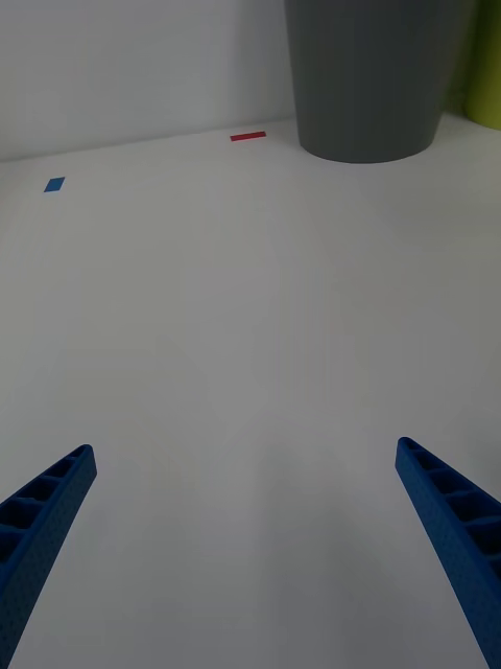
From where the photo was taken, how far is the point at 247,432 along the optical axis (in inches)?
9.01

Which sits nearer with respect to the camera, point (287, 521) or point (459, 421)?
point (287, 521)

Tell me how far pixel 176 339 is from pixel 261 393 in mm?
77

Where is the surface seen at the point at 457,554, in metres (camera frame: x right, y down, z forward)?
(0.049, 0.051, 0.095)

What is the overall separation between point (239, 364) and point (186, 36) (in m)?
0.459

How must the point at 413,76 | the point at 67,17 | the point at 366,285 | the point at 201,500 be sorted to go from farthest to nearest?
the point at 67,17 → the point at 413,76 → the point at 366,285 → the point at 201,500

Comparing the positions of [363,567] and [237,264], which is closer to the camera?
[363,567]

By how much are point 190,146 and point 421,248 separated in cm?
35.6

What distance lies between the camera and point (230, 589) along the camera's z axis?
175 millimetres

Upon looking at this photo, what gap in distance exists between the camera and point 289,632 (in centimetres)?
16.2

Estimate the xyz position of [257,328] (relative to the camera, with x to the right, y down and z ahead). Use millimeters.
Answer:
(6, -6, 286)

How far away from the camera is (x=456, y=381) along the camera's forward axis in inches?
9.45

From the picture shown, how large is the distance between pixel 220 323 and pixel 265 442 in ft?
0.335

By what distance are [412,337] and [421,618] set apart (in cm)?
15.9

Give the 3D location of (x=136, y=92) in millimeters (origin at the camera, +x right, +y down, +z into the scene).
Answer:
(-149, -323, 539)

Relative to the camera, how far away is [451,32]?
0.378 meters

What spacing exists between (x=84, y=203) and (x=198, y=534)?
1.289ft

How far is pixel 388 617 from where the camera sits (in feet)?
0.528

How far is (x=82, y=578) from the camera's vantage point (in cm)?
18.3

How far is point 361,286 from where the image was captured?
1.013 ft

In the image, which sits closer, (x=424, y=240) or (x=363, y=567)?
(x=363, y=567)

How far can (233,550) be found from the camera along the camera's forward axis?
0.607ft

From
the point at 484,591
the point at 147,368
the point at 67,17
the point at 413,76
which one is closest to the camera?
the point at 484,591
